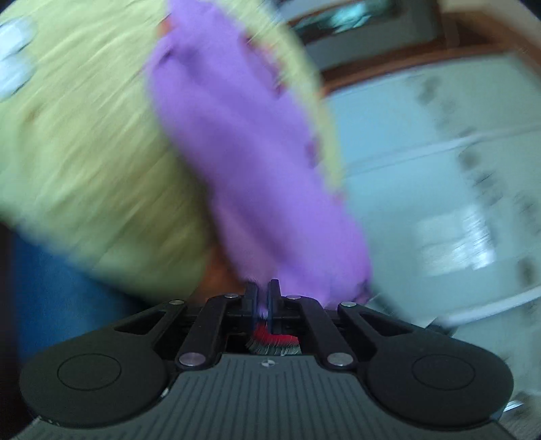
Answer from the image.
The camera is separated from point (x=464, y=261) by 714 millimeters.
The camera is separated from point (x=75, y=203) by 132 millimeters.
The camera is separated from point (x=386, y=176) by 1050 millimeters.
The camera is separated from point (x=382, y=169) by 1078 millimeters.
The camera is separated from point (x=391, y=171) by 1047 millimeters.
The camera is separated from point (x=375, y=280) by 887 millimeters.
